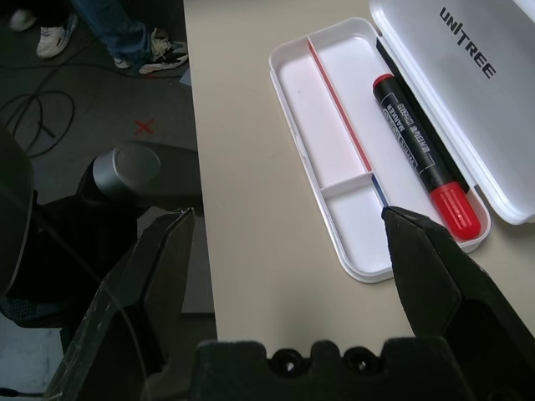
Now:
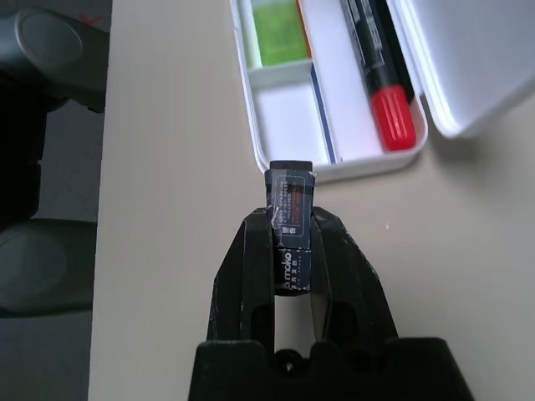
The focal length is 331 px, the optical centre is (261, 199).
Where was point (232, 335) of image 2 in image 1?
on the gripper
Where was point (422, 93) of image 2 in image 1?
[476, 185]
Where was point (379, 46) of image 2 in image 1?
[427, 149]
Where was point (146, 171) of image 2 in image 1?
[248, 282]
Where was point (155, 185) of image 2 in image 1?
[258, 293]
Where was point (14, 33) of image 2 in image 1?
[112, 166]
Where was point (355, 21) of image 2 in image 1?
[400, 130]
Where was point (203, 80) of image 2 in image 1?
[281, 197]
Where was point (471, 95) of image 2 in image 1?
[524, 191]
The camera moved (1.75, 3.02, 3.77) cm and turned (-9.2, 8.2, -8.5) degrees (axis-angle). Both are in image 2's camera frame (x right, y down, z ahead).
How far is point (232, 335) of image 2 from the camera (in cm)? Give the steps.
Match in image 1: it moves with the camera, so can't triangulate
Estimated depth ~ 7.1 cm
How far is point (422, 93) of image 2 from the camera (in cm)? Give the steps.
Match in image 1: (476, 185)
Lens distortion: small
Corrected for the turn = (476, 185) rotated by (9.2, -8.2, 8.5) degrees = (420, 161)
Parallax in y = 161 - 93 = 68 px
Pixels from centre = 161 - 199 = -38 px
Depth = (focal length * move down - pixels from centre * move ahead) / parallax = (331 * 3.02 - (-38) * 3.77) / 68 = (999.62 - (-143.26)) / 68 = 1142.88 / 68 = 16.8 cm
